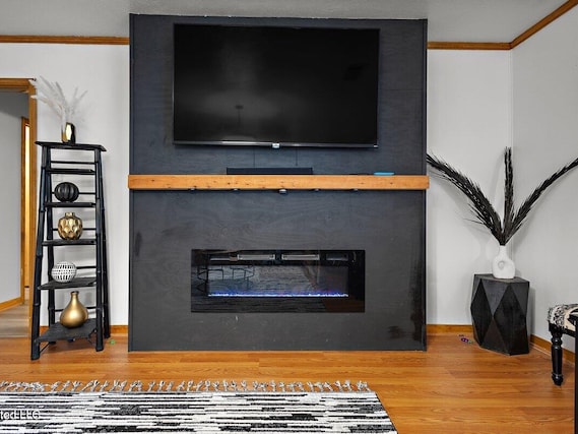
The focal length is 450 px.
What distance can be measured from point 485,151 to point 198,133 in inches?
88.8

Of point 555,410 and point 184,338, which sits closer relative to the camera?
point 555,410

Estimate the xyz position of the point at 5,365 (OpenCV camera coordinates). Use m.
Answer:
(-1.80, 0.94, 2.80)

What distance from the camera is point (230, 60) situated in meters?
3.05

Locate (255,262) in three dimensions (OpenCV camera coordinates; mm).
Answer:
(-238, 323, 3166)

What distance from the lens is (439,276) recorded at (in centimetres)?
363

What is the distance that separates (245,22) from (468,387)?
8.88 feet

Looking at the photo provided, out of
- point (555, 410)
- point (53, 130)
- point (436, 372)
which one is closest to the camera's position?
point (555, 410)

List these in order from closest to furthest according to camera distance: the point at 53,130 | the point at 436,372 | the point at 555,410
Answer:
the point at 555,410 < the point at 436,372 < the point at 53,130

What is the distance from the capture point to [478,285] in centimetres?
319

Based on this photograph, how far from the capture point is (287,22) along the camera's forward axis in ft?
10.3

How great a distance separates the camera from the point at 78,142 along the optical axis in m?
3.46

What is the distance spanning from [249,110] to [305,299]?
137 cm

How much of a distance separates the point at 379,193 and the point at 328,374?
1265 mm

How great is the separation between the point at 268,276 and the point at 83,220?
1555 mm

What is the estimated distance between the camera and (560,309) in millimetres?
2521

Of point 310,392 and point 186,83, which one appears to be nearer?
point 310,392

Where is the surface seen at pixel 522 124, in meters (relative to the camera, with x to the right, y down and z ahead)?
(1.78, -0.70, 3.46)

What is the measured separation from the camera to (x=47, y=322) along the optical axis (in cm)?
347

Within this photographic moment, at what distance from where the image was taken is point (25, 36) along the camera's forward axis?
3398mm

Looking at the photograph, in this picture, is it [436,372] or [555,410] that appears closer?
[555,410]

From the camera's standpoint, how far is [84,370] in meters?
2.70

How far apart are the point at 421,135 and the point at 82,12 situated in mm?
2488
